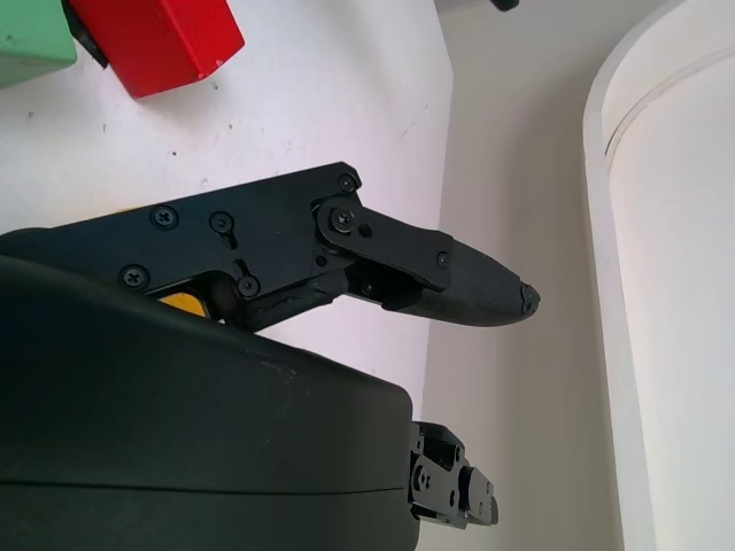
The point at (515, 433) lies at roughly 75.8 cm from the camera.
The actual distance between the point at (432, 223) and the point at (671, 177) is close to 47.4 cm.
From the lens, the point at (304, 153) is about 37.8 cm away.
Between the point at (432, 223) and the point at (623, 445), the greater distance from the camera belongs to the point at (432, 223).
Between the point at (623, 445) and the point at (304, 153), the distance is 51.6 cm.
Judging by eye, the point at (671, 177) is 83.0 cm from the camera.
Of the pair the point at (163, 193) and the point at (603, 101), the one farther out is the point at (603, 101).
